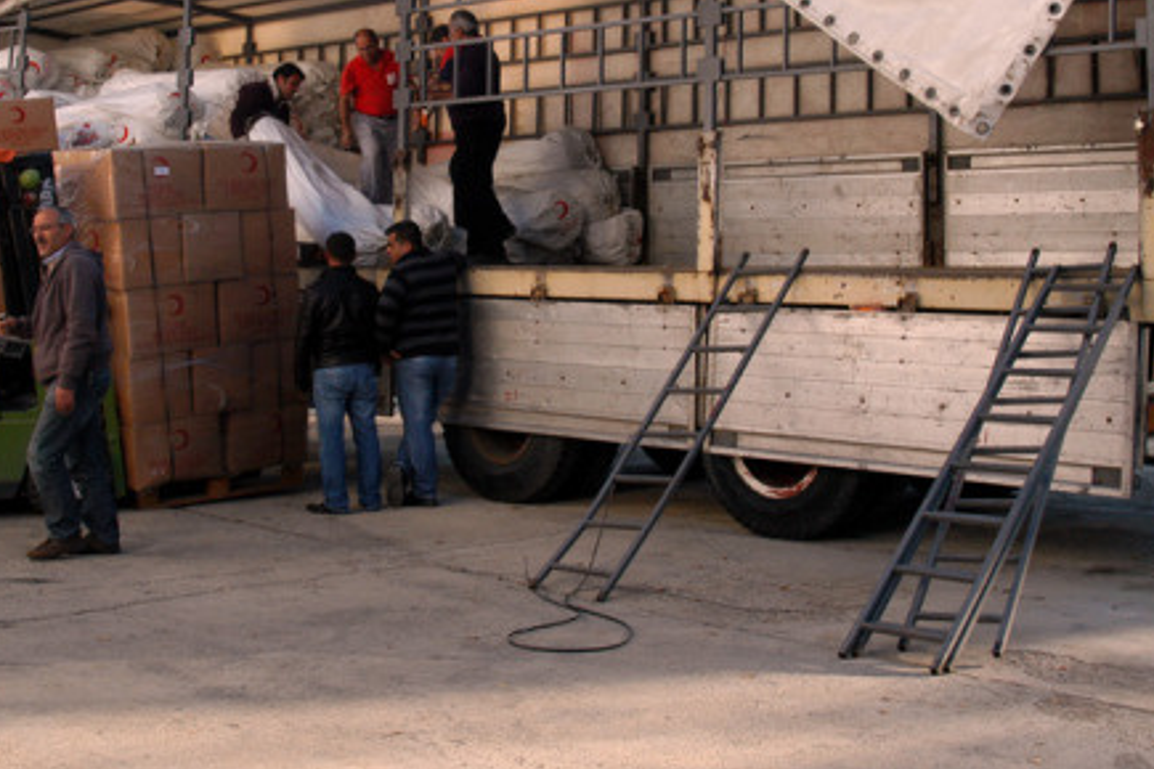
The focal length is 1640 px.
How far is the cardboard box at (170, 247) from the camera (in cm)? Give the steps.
Endpoints: (164, 216), (169, 285)
Real size ~ 39.6 cm
Size in the image = sqrt((169 - 164)**2 + (285 - 216)**2) = 69 px
Distance = focal length * real size / size in the image = 1640 * 39.6 / 69 = 941.2 cm
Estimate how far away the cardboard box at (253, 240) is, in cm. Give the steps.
Endpoints: (250, 212), (250, 276)
Real size ~ 38.6 cm
Size in the image = 276 - 212 = 64 px
Distance = focal length * real size / size in the image = 1640 * 38.6 / 64 = 989.1 cm
